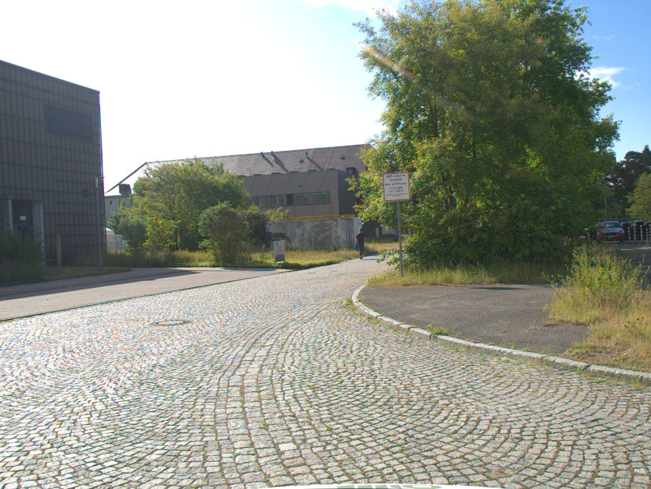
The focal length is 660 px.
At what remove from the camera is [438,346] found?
8728 mm

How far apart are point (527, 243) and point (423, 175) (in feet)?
11.4

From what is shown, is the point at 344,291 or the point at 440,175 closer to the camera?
the point at 344,291

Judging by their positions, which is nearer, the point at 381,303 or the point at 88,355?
the point at 88,355

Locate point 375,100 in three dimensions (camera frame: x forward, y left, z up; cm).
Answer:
(2057, -157, 429)

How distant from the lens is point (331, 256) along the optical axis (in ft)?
125

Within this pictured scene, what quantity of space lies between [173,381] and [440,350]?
10.8 feet

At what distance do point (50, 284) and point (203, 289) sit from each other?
7.50 metres

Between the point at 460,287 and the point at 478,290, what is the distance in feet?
4.18

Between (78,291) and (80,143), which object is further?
(80,143)

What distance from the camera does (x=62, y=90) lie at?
123 ft

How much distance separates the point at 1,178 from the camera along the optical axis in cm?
3375

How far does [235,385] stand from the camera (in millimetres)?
7218

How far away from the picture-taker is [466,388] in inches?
252

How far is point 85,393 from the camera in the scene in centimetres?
704

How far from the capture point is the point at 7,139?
34.1 meters

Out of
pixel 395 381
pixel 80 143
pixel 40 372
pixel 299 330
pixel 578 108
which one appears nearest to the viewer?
pixel 395 381

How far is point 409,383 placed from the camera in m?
6.66

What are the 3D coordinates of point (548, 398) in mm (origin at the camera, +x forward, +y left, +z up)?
(5812, -2000, -1313)

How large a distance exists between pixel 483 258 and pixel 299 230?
29594 mm

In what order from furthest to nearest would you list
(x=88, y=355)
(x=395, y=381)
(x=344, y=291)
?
(x=344, y=291)
(x=88, y=355)
(x=395, y=381)

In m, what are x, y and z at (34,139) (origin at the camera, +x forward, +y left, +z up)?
(36.03, 15.61, 5.34)

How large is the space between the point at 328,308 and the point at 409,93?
8585 mm
